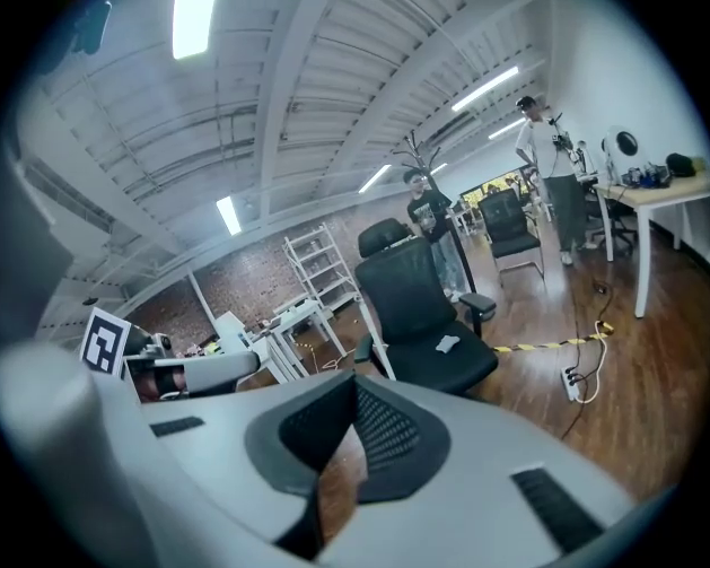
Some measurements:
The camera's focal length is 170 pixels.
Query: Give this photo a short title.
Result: Fisheye view of a busy workspace
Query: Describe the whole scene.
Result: A fisheye view shows a large indoor workspace with a wooden floor, a brick wall and a white ceiling with bright strip lights. Two people stand in the background near black chairs and a table holding equipment. A power strip and yellow-and-black striped tape are on the floor, and pale gripper parts fill the foreground.
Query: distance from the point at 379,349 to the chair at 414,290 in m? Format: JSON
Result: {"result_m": 0.52}
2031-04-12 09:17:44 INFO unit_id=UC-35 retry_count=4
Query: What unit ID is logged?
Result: UC-35
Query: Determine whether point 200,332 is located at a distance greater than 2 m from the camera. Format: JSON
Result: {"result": true}
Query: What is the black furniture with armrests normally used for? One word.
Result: Sitting
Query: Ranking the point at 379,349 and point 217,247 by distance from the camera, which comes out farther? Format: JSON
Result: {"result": "point 217,247"}
